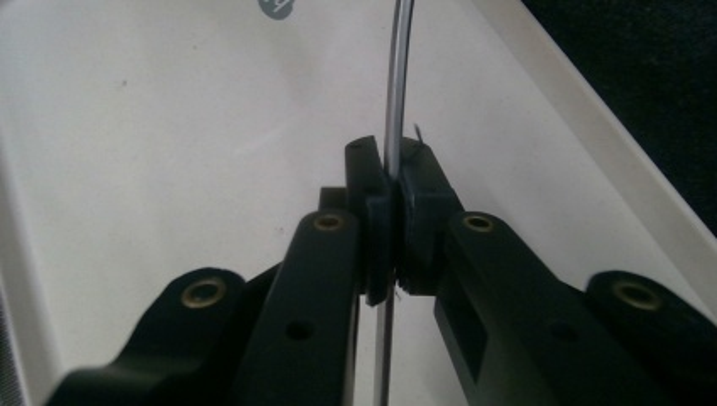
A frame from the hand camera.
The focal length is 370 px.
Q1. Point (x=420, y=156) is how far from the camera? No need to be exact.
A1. Point (x=420, y=156) sits about 4 in away.

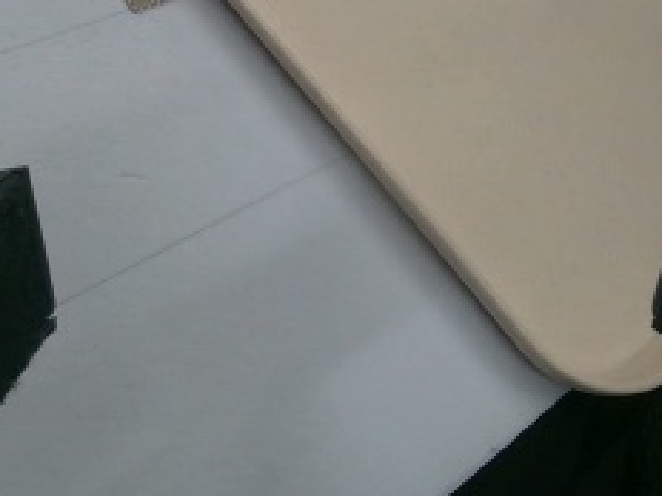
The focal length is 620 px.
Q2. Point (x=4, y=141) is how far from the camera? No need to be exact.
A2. Point (x=4, y=141) sits about 8 in away.

